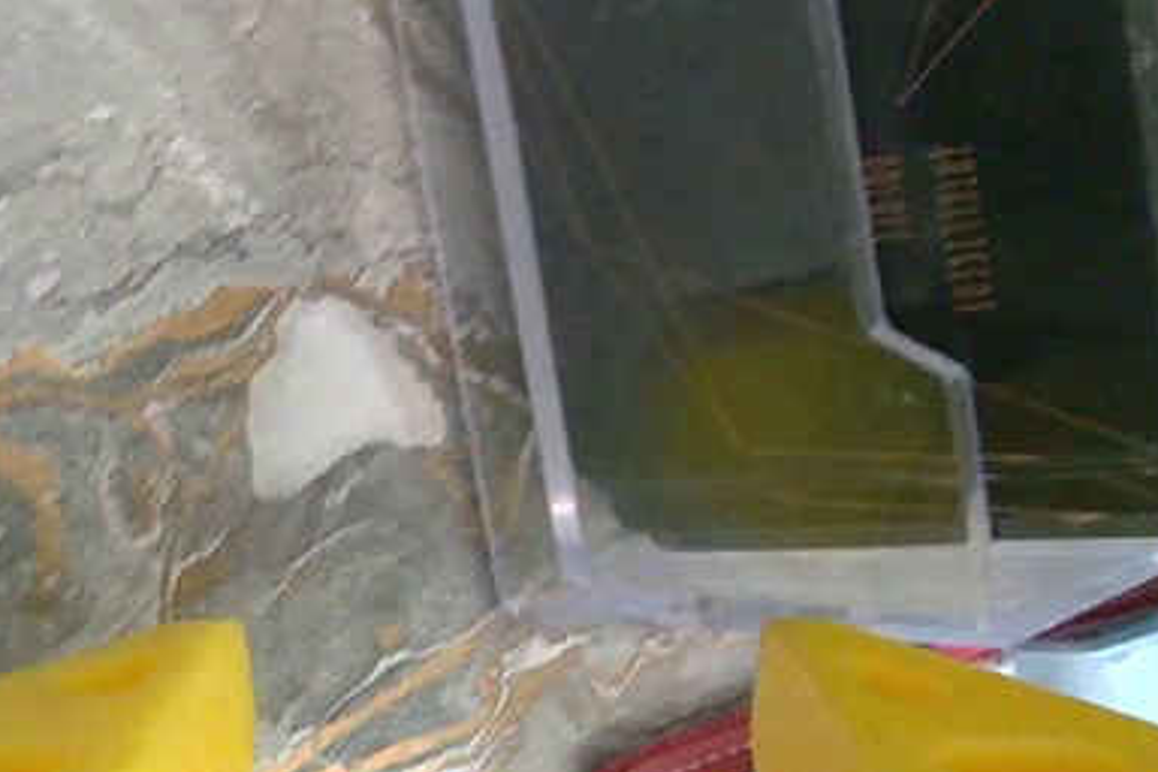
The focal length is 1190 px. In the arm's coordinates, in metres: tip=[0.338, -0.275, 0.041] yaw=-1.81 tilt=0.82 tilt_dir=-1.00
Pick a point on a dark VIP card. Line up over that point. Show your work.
Dark VIP card: pixel (713, 28)
Going straight down, the gripper lands at: (343, 630)
Gap right in the picture ≈ 0.017 m
Gap up in the picture ≈ 0.054 m
Picture right, in the arm's axes = (cos(yaw), sin(yaw)) = (cos(-1.81), sin(-1.81)) = (-0.237, -0.972)
Picture up, in the arm's axes = (-sin(yaw), cos(yaw)) = (0.972, -0.237)
Move = gap right × picture right + gap up × picture up = 0.017 × (-0.237, -0.972) + 0.054 × (0.972, -0.237) = (0.048, -0.029) m
Target = tip + move = (0.338, -0.275) + (0.048, -0.029) = (0.386, -0.304) m
Distance to move = √(0.048² + (-0.029)²) = 0.056 m
Lined up already (within 0.02 m)? 0.056 ≥ 0.02, so no
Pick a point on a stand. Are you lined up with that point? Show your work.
Stand: pixel (441, 88)
Going straight down, the gripper lands at: (343, 630)
Gap right in the picture ≈ 0.010 m
Gap up in the picture ≈ 0.054 m
Picture right, in the arm's axes = (cos(yaw), sin(yaw)) = (cos(-1.81), sin(-1.81)) = (-0.237, -0.972)
Picture up, in the arm's axes = (-sin(yaw), cos(yaw)) = (0.972, -0.237)
Move = gap right × picture right + gap up × picture up = 0.010 × (-0.237, -0.972) + 0.054 × (0.972, -0.237) = (0.050, -0.023) m
Target = tip + move = (0.338, -0.275) + (0.050, -0.023) = (0.388, -0.298) m
Distance to move = √(0.050² + (-0.023)²) = 0.055 m
Lined up (within 0.02 m)? 0.055 ≥ 0.02, so no
